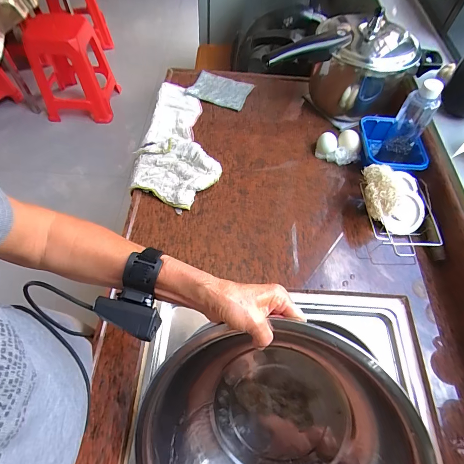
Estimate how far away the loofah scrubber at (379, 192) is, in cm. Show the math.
Opposite edges: (379, 164), (381, 221)
Actual size: about 10.5 cm
Apparent size = sqrt((381 - 379)^2 + (221 - 164)^2) = 57 px
Focal length: about 300 px
Distance = focal length * actual size / apparent size = 300 * 10.5 / 57 = 55.3 cm
